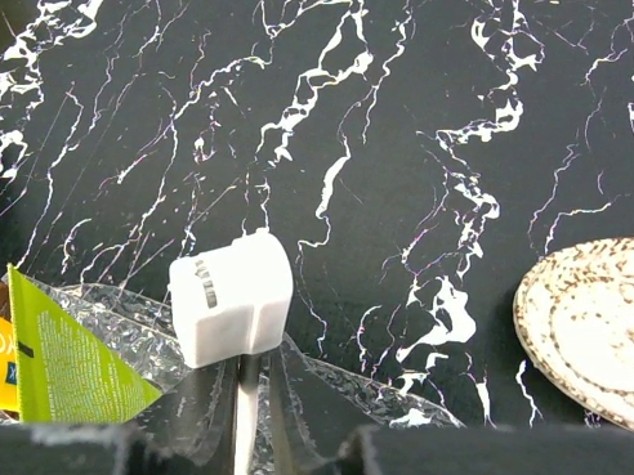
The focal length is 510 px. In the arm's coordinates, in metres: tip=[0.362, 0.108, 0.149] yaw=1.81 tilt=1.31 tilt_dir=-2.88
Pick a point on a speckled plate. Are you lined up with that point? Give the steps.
Speckled plate: pixel (593, 301)
Spot straight below the gripper: (255, 346)
Error right in the image ≈ 0.177 m
Error up in the image ≈ 0.062 m
Image right, in the arm's axes = (cos(yaw), sin(yaw)) = (cos(1.81), sin(1.81)) = (-0.237, 0.972)
Image up, in the arm's axes = (-sin(yaw), cos(yaw)) = (-0.972, -0.237)
Move = error right × image right + error up × image up = 0.177 × (-0.237, 0.972) + 0.062 × (-0.972, -0.237) = (-0.102, 0.157) m
Target = tip + move = (0.362, 0.108) + (-0.102, 0.157) = (0.260, 0.265) m
Length of the move = √((-0.102)² + 0.157²) = 0.187 m
Lined up (within 0.02 m)? 0.187 ≥ 0.02, so no
